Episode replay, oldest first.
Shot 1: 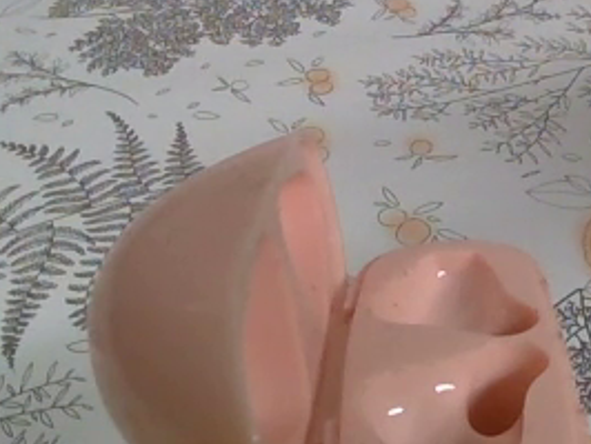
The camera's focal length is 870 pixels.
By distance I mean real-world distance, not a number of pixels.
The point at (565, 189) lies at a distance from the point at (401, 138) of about 7 centimeters.
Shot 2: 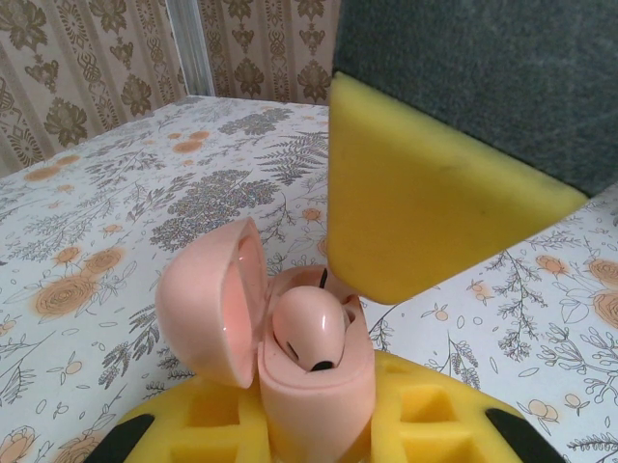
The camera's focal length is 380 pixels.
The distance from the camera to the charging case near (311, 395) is 6 centimeters.
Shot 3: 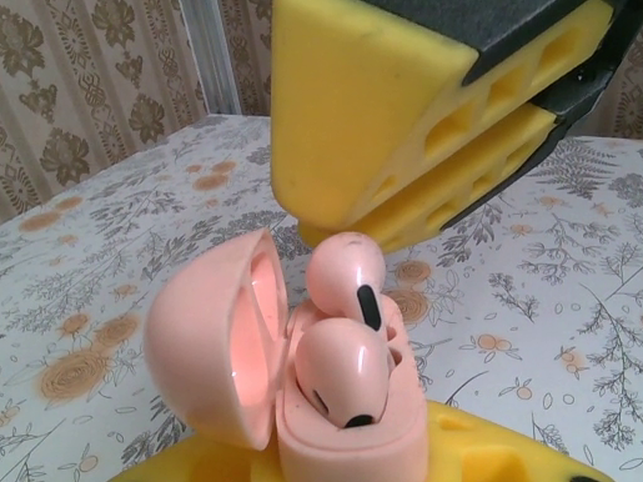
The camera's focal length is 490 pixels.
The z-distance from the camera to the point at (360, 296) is 8 centimeters.
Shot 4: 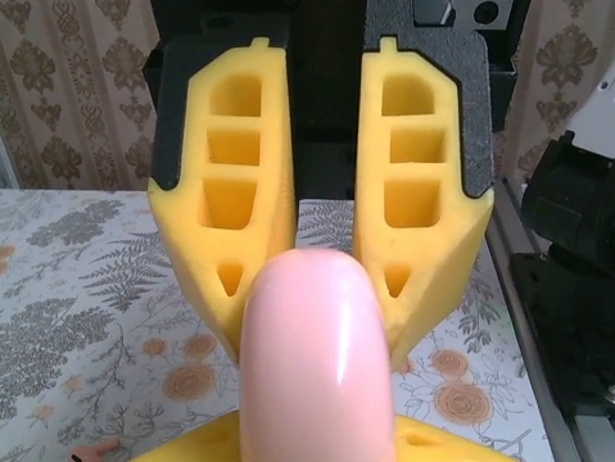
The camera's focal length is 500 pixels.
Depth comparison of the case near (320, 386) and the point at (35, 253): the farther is the point at (35, 253).
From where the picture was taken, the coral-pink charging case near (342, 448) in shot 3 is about 6 centimeters away.
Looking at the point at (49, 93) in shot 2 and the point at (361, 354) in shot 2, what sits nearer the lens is the point at (361, 354) in shot 2.
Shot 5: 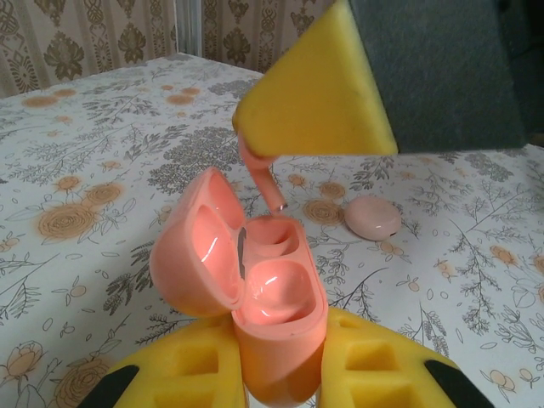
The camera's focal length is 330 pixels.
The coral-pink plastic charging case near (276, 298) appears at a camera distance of 8 centimeters.
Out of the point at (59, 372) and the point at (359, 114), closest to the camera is the point at (359, 114).
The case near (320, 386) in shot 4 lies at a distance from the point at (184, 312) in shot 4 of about 42 centimeters.
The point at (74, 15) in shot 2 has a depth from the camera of 55 centimeters.
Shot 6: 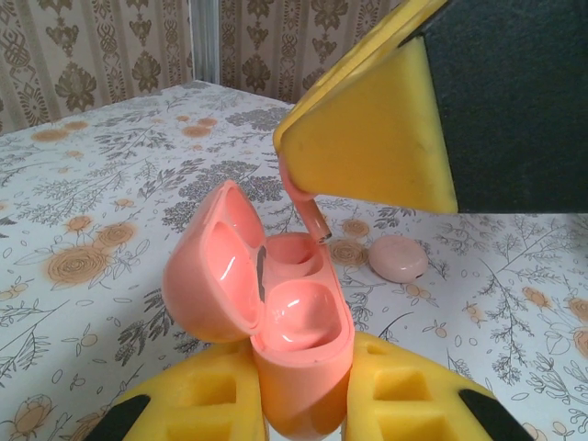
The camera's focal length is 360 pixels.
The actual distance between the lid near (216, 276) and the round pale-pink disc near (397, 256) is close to 25 centimeters.
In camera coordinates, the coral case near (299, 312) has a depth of 8 centimeters.
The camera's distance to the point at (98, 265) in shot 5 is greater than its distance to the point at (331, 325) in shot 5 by 16 centimeters.
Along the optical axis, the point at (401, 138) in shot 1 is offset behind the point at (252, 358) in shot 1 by 27 centimeters.
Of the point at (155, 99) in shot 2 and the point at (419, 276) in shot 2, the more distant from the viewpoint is the point at (155, 99) in shot 2.
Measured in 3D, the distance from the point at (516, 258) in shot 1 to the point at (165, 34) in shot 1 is 31 centimeters.
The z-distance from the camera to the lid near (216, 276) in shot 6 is 6 centimeters.
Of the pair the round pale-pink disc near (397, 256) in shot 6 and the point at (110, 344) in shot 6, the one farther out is the round pale-pink disc near (397, 256) in shot 6.
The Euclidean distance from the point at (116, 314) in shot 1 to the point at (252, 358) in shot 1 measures 1 centimeter.
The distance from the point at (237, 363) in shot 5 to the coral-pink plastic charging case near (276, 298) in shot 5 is 2 centimeters.
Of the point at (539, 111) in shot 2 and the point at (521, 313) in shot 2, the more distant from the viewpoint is the point at (521, 313) in shot 2.
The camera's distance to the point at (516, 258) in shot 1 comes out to 9 centimeters.
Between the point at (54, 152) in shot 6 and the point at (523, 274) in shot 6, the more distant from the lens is the point at (54, 152) in shot 6.
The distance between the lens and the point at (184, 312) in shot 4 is 46 centimeters.
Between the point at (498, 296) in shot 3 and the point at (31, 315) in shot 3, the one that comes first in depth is the point at (498, 296) in shot 3.
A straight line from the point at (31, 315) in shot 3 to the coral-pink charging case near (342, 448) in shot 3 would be 40 centimeters long.
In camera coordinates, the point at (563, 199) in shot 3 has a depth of 43 centimeters.
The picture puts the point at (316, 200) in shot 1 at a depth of 9 centimeters.
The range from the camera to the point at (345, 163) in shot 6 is 8 centimeters.
